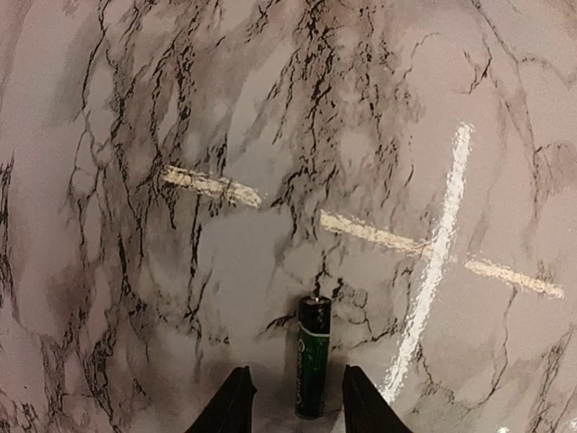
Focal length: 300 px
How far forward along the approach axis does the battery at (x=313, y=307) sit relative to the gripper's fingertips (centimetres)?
Roughly 0.8 centimetres.
